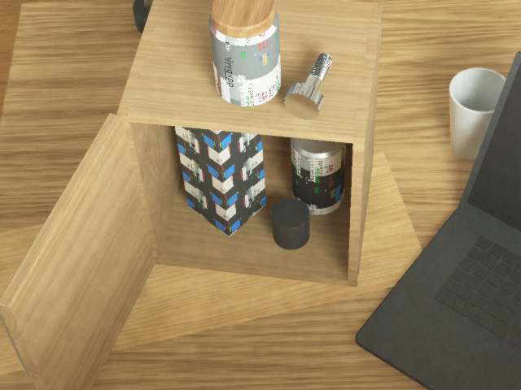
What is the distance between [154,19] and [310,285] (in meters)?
0.373

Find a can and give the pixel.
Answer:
(318,174)

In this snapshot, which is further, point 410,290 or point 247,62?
point 410,290

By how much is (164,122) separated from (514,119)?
43.1 cm

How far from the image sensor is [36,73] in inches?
60.90

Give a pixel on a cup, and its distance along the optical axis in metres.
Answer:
(473,97), 1.403 metres

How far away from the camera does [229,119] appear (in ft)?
3.604

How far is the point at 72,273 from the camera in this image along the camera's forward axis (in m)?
1.092

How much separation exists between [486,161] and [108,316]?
1.617 feet

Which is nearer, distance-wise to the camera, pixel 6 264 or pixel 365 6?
pixel 365 6

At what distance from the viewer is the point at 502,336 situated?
1.242 meters

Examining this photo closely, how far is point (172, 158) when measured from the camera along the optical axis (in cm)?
134.4

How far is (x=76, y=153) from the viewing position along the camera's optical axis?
145.2 cm

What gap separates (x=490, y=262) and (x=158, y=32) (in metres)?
0.487

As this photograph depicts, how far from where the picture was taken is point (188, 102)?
1.114 metres

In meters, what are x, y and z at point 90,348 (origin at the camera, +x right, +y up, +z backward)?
(-0.189, -0.172, -1.195)

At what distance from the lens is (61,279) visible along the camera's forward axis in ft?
3.505

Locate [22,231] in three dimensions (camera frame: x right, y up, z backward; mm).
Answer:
(-306, -48, -1374)

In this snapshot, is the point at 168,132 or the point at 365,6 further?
the point at 168,132
